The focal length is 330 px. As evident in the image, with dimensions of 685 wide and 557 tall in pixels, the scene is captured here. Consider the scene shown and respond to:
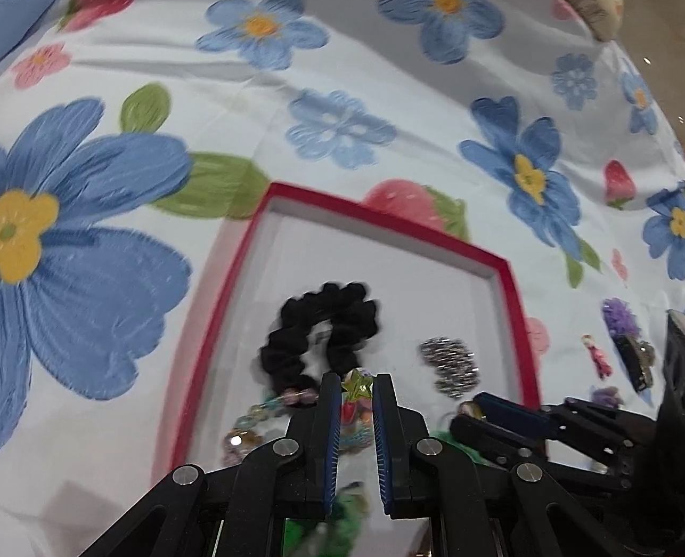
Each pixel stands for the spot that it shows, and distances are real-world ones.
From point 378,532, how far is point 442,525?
123mm

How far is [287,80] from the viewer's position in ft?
0.96

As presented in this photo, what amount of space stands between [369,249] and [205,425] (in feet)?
0.56

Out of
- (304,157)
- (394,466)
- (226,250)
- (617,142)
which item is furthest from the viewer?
(617,142)

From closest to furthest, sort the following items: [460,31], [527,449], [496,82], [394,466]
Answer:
[394,466], [527,449], [460,31], [496,82]

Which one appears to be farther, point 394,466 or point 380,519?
point 380,519

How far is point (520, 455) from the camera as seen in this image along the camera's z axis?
12.8cm

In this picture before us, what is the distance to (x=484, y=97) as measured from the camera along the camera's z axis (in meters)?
0.39

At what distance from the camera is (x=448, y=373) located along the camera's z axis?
0.684 ft

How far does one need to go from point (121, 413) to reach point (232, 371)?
0.212ft

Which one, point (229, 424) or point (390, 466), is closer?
point (390, 466)

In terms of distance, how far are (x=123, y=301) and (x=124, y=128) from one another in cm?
16.0

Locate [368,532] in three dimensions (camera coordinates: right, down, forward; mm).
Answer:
(12, 131, 133)

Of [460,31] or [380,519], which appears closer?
[380,519]

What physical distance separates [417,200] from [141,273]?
237 mm

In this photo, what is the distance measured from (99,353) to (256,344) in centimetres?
9.0

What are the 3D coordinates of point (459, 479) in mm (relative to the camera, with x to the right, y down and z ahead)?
(26, 44, 59)

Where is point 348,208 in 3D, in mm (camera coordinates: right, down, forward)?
(4, -53, 248)

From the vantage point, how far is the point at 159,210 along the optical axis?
0.19 metres

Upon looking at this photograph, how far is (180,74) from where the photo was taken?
252mm

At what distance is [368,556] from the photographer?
0.12 meters

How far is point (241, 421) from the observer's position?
0.482 feet

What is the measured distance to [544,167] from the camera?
0.46 metres
